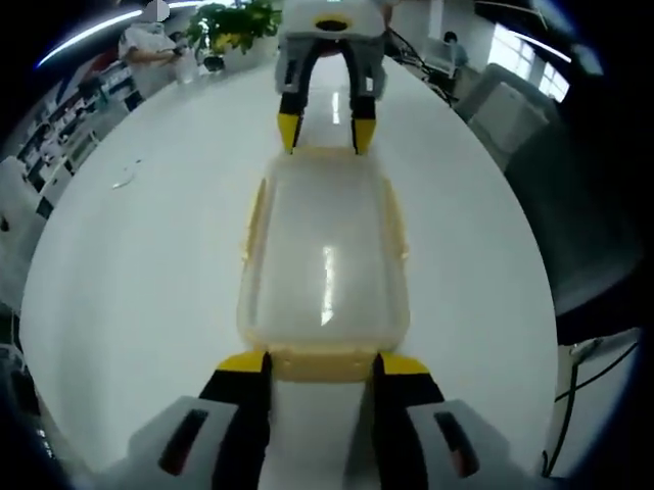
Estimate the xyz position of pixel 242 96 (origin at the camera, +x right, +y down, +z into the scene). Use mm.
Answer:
(-163, -315, 327)

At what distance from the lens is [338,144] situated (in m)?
0.223

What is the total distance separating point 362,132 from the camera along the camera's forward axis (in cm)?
17.7

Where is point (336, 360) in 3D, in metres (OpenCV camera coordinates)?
(0.007, 0.059, 0.107)

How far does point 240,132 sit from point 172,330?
0.835 feet

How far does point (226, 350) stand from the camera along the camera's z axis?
124 mm

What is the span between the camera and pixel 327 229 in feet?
0.529

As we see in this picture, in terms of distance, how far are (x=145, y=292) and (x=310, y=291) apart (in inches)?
5.94

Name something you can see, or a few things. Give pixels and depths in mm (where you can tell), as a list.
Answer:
- white table (133, 255)
- yellow latch (323, 362): 108 mm
- clear plastic food container (325, 261)

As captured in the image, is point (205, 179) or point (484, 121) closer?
point (205, 179)

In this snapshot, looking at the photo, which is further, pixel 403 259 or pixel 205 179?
pixel 205 179

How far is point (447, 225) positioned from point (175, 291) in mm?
239

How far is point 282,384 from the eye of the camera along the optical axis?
11.2cm

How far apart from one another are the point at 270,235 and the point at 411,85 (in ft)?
1.678

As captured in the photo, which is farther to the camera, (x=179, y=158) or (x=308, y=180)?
(x=179, y=158)

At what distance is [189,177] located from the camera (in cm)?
20.7

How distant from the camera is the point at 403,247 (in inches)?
6.07

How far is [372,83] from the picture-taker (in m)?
0.147
